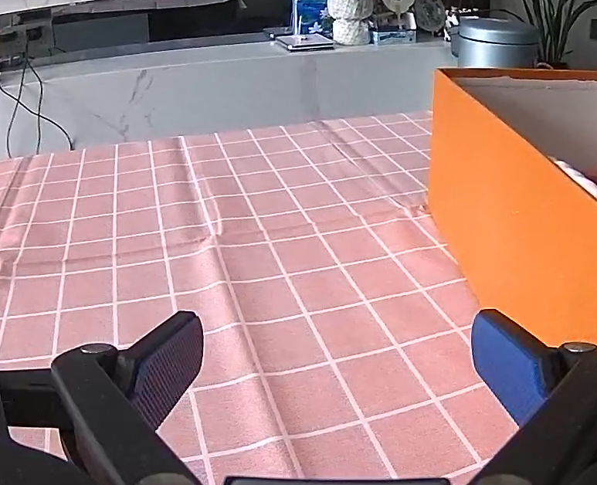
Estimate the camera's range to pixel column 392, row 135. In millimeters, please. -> 609 mm.
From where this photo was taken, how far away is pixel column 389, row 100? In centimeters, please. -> 172.4 cm.
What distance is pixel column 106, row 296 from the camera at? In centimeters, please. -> 36.3 cm.
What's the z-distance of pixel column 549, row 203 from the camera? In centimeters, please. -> 23.3 cm.
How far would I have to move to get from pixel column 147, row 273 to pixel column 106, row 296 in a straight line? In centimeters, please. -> 3.8 cm.
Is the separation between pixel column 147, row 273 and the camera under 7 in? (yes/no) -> No.
